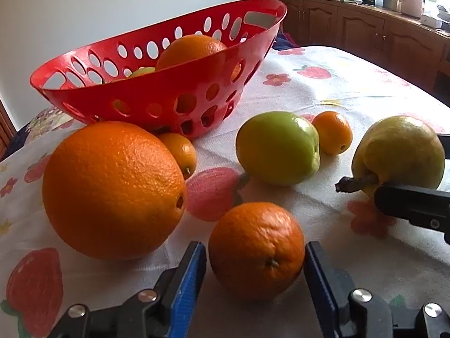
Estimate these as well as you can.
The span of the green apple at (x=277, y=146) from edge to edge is 51 mm.
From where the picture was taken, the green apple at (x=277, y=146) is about 142 mm away.
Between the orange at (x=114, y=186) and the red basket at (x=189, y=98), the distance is 81 mm.
